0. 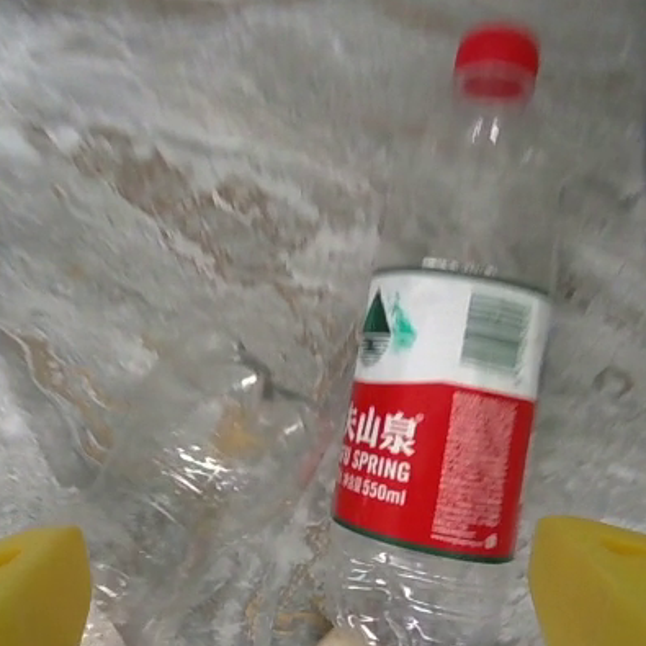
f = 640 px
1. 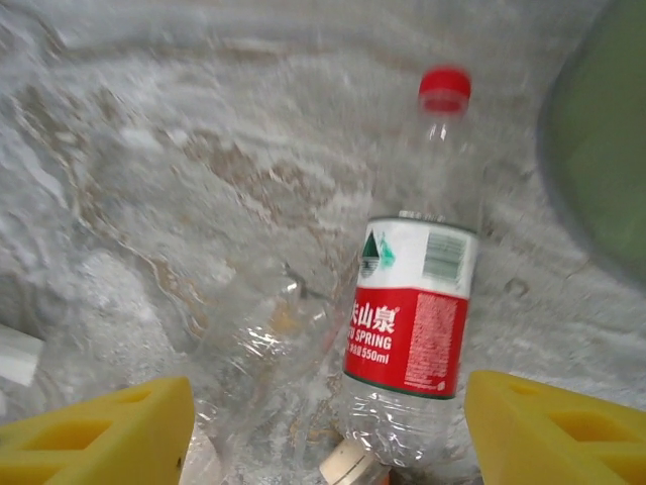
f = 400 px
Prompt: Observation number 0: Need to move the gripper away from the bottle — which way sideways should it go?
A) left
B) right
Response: A

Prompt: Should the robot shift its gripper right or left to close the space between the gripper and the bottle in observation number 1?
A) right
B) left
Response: A

